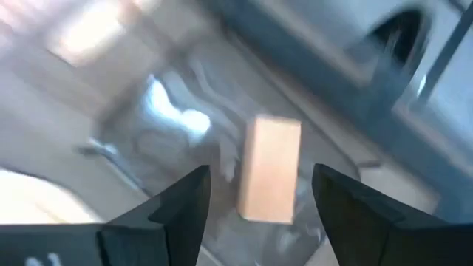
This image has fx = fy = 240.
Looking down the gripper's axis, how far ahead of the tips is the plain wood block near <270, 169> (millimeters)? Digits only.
28
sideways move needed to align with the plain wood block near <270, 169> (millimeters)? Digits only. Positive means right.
6
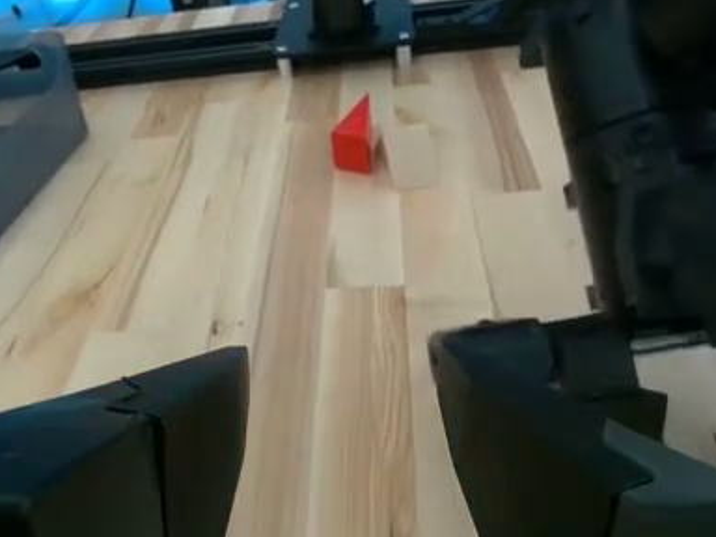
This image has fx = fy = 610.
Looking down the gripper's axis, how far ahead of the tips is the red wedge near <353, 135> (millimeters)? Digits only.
319
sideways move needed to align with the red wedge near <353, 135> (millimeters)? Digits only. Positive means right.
34
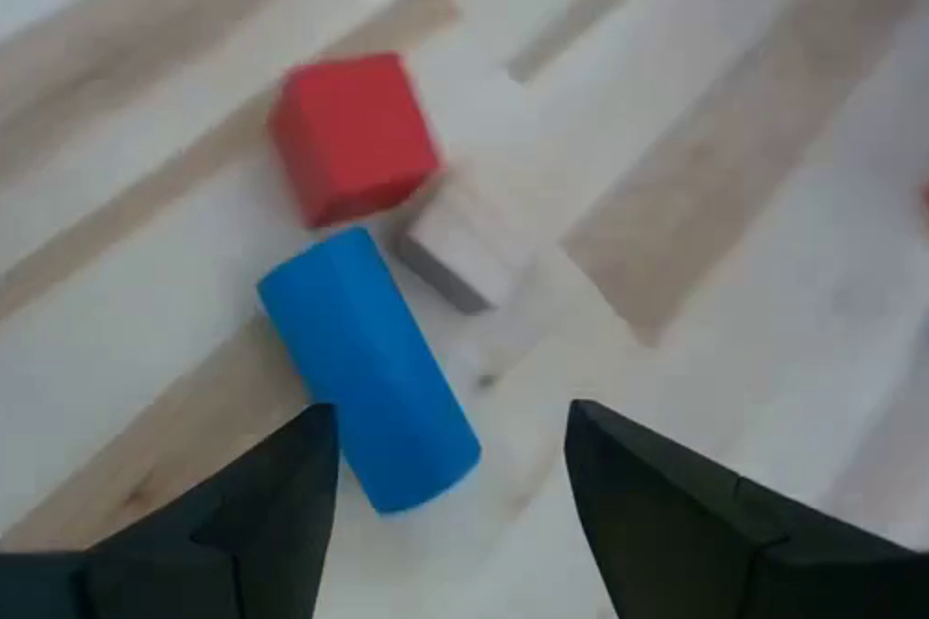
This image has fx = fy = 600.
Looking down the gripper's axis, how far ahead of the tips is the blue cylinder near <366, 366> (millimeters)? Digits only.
25
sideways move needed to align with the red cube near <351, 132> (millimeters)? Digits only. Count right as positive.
-22
